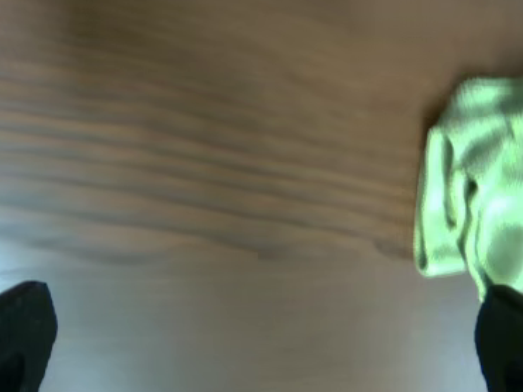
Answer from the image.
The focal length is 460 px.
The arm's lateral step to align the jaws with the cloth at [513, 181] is 6.4 inches right.
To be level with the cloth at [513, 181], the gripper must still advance 7.3 inches.
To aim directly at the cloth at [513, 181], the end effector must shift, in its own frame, down.
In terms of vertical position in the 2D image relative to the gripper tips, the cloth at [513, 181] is further up.
